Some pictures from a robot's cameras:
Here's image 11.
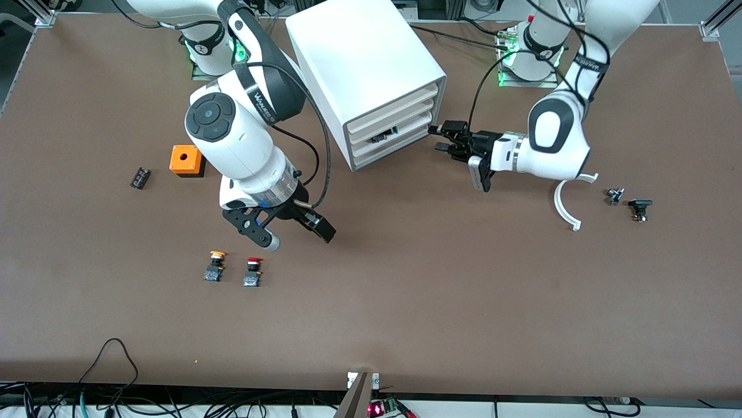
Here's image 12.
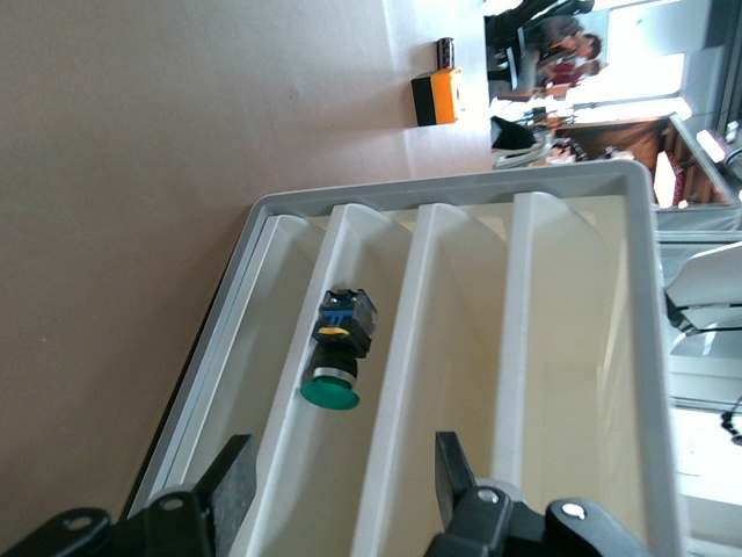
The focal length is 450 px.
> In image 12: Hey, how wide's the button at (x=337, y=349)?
1.4 inches
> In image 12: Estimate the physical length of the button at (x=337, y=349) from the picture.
3.1 inches
